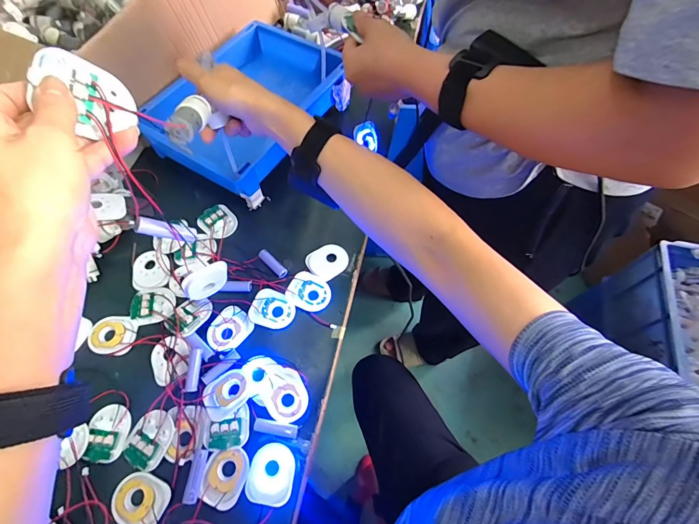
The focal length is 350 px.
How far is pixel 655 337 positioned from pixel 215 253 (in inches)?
40.72

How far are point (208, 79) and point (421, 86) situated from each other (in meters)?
0.208

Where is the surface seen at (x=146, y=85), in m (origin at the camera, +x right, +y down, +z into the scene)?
(-0.307, -0.266, 0.529)

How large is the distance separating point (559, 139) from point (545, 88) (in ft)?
0.126

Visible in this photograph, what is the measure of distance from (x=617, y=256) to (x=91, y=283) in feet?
5.059

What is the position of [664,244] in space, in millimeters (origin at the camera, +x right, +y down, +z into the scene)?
(822, -46, 916)

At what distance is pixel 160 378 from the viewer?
0.426 metres

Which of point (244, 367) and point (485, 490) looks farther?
point (244, 367)

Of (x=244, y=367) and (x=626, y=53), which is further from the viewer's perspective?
(x=244, y=367)

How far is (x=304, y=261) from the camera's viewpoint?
19.84 inches

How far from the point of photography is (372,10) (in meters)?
0.781

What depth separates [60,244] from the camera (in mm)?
179

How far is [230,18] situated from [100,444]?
699 mm

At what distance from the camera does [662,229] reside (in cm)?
111.1

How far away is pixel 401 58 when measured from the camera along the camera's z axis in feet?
1.047

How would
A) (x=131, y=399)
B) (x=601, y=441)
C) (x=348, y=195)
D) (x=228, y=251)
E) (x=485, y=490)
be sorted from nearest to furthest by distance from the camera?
(x=601, y=441) < (x=485, y=490) < (x=348, y=195) < (x=131, y=399) < (x=228, y=251)

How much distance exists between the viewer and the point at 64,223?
0.594ft

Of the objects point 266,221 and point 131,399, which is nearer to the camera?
point 131,399

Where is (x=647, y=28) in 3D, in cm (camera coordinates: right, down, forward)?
(15.8, -12.4, 18.6)

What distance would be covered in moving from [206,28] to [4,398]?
0.651 meters

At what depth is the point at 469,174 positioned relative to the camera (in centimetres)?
43.1

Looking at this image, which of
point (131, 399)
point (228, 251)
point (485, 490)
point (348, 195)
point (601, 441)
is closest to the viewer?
point (601, 441)

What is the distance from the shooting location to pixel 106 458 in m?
0.390
